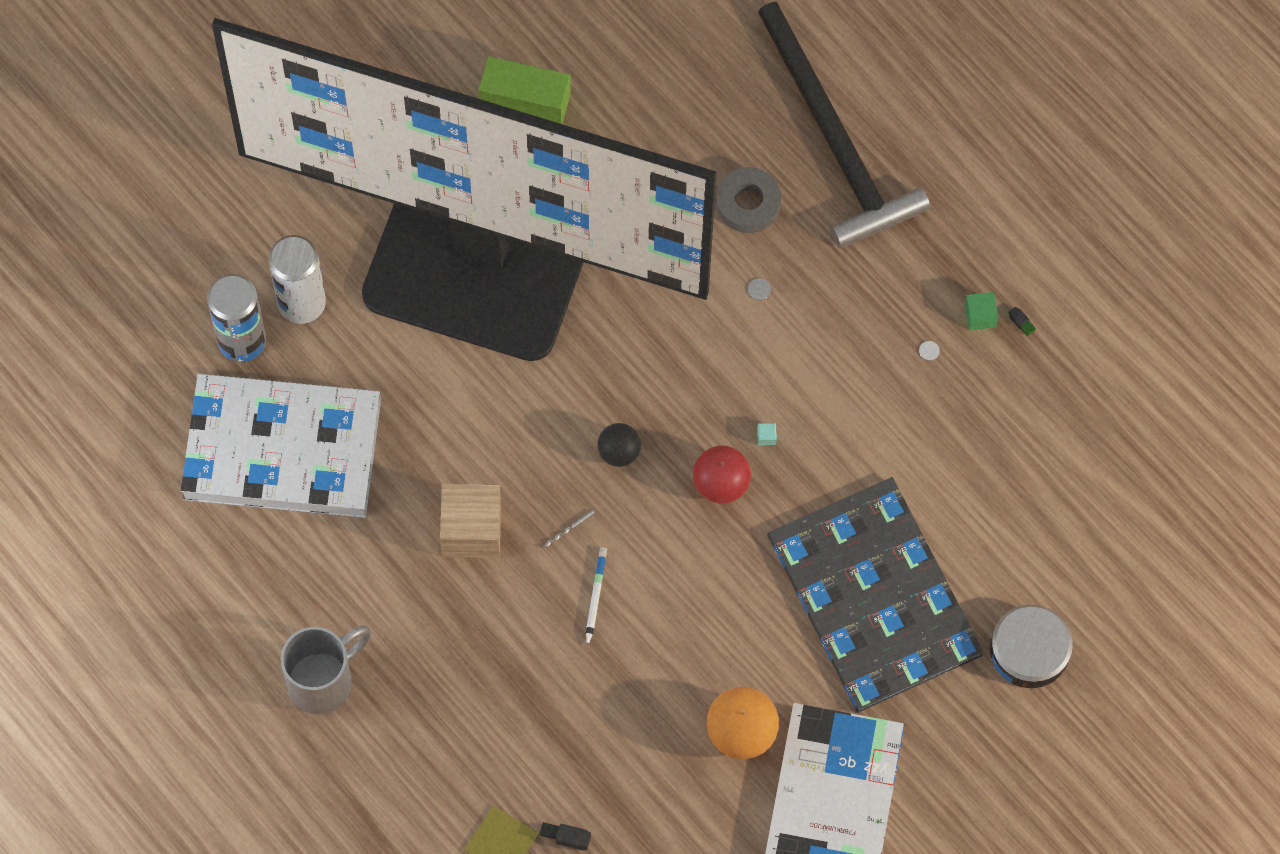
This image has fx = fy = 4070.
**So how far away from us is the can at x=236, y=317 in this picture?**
4.31m

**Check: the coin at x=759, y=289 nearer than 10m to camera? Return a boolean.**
true

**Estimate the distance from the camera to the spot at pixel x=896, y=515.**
4.37m

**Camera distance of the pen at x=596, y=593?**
4.34m

